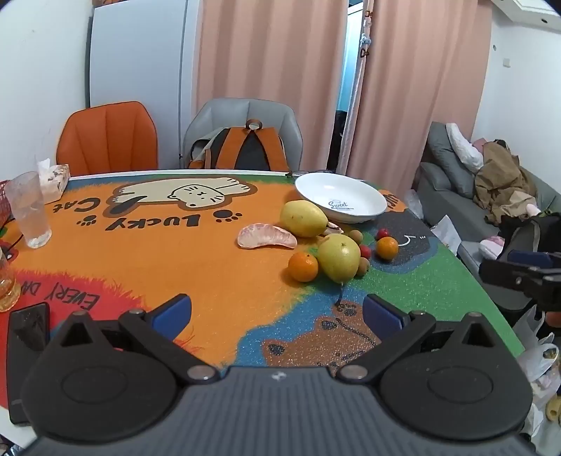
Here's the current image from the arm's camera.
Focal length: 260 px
Question: please estimate depth for the surface at (377,53)
Report lengths in m.
Answer: about 1.39 m

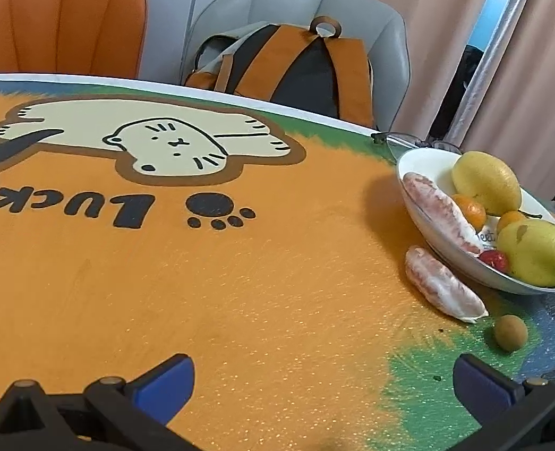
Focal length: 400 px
Question: please estimate depth for the surface at (136,373)
Report lengths in m.
Answer: about 0.18 m

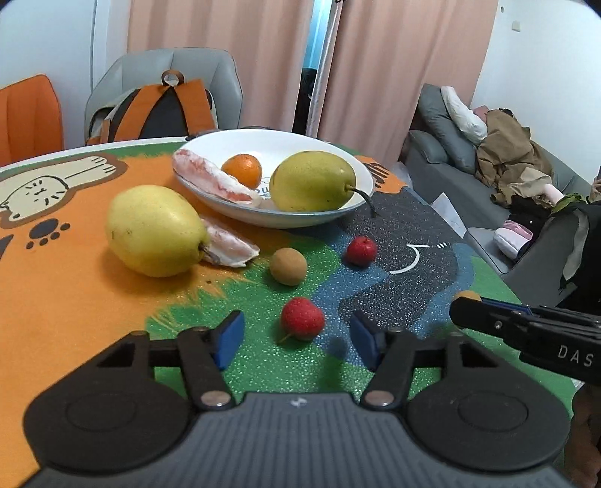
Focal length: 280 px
Question: please estimate depth for the surface at (428,374)
Report lengths in m.
Answer: about 0.15 m

